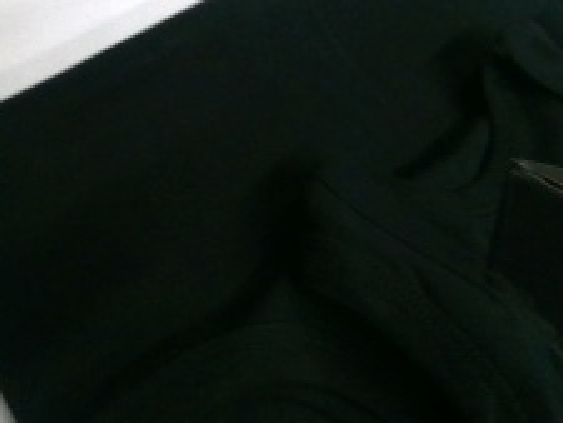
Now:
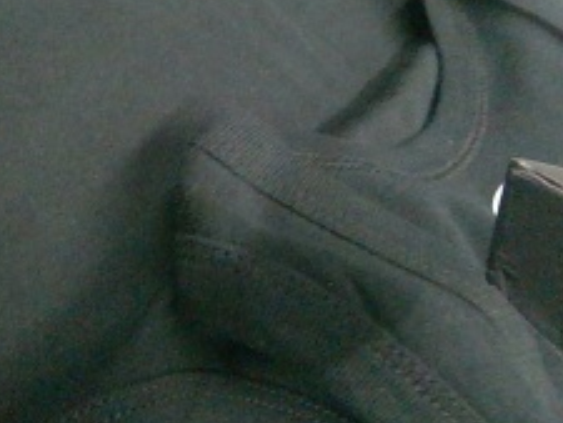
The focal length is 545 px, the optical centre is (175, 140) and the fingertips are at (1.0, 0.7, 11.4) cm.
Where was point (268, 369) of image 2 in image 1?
[360, 329]
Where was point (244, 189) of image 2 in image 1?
[345, 207]
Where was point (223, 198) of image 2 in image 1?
[331, 211]
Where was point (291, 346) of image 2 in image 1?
[375, 310]
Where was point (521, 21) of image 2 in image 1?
[559, 103]
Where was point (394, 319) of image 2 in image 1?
[441, 298]
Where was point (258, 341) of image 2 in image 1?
[353, 305]
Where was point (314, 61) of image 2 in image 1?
[392, 121]
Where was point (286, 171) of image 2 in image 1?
[373, 199]
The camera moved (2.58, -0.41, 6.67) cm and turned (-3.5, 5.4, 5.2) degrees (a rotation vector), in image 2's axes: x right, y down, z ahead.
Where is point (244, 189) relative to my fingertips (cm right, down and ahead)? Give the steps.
Same point in image 1: (345, 207)
Lens distortion: small
Corrected for the turn = (345, 207) rotated by (3.5, -5.4, -5.2) degrees = (293, 159)
Shift in x = 293 - 244 = 49 px
Pixels from centre = 293 - 175 = 118 px
Depth = (focal length * move right - pixels from centre * move ahead) / shift = (545 * 2.58 - 118 * 6.67) / 49 = (1406.1 - 787.06) / 49 = 619.04 / 49 = 12.6 cm
Right of the camera = (x - centre x) * depth / focal length = (244 - 175) * 12.6 / 545 = 1.6 cm
Down from the camera = (y - centre y) * depth / focal length = (189 - 140) * 12.6 / 545 = 1.1 cm
Offset = (right, down, depth) - fingertips = (1.6, 1.1, 12.6) - (1.0, 0.7, 11.4) = (0.6, 0.4, 1.2) cm
Between the fingers? maybe
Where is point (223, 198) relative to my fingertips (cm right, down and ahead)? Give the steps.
Same point in image 1: (331, 211)
Lens distortion: small
Corrected for the turn = (331, 211) rotated by (3.5, -5.4, -5.2) degrees = (280, 164)
Shift in x = 280 - 223 = 57 px
Pixels from centre = 280 - 175 = 105 px
Depth = (focal length * move right - pixels from centre * move ahead) / shift = (545 * 2.58 - 105 * 6.67) / 57 = (1406.1 - 700.35) / 57 = 705.75 / 57 = 12.4 cm
Right of the camera = (x - centre x) * depth / focal length = (223 - 175) * 12.4 / 545 = 1.1 cm
Down from the camera = (y - centre y) * depth / focal length = (198 - 140) * 12.4 / 545 = 1.3 cm
Offset = (right, down, depth) - fingertips = (1.1, 1.3, 12.4) - (1.0, 0.7, 11.4) = (0.1, 0.6, 1.0) cm
Between the fingers? maybe
